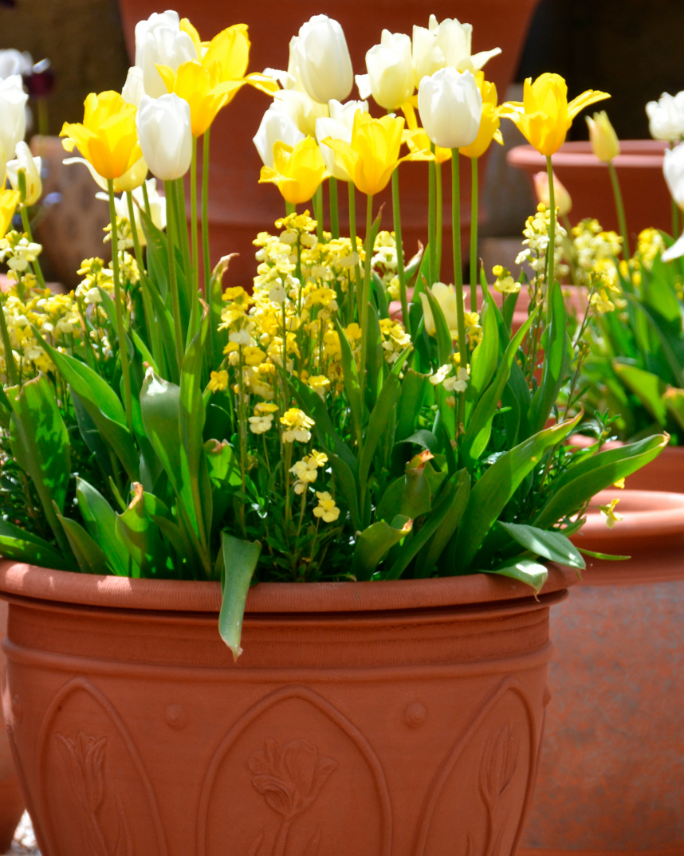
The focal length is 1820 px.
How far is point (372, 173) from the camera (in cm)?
154.9
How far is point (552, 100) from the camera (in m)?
1.62
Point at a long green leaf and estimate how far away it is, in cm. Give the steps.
Pixel: (235, 587)
Edges: (233, 658), (240, 539)
Size in the image = √((240 − 233)² + (658 − 539)²) = 119 px
Physical size ≈ 10.0 cm
Depth = focal length × physical size / size in the image = 1820 × 10.0 / 119 = 152.9 cm
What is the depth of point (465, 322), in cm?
172.6
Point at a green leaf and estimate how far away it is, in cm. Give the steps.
Pixel: (41, 448)
Edges: (29, 381), (65, 554)
Size in the image = √((65 − 29)² + (554 − 381)²) = 177 px
Physical size ≈ 16.2 cm
Depth = focal length × physical size / size in the image = 1820 × 16.2 / 177 = 166.6 cm
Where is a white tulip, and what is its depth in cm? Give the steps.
Pixel: (446, 48)
Edges: (414, 48), (500, 49)
Size in the image = √((500 − 414)² + (49 − 48)²) = 86 px
Physical size ≈ 7.9 cm
Depth = focal length × physical size / size in the image = 1820 × 7.9 / 86 = 167.2 cm
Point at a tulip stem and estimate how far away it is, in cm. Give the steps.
Pixel: (119, 312)
Edges: (108, 180), (131, 431)
Size in the image = √((131 − 108)² + (431 − 180)²) = 252 px
Physical size ≈ 22.4 cm
Depth = focal length × physical size / size in the image = 1820 × 22.4 / 252 = 161.8 cm
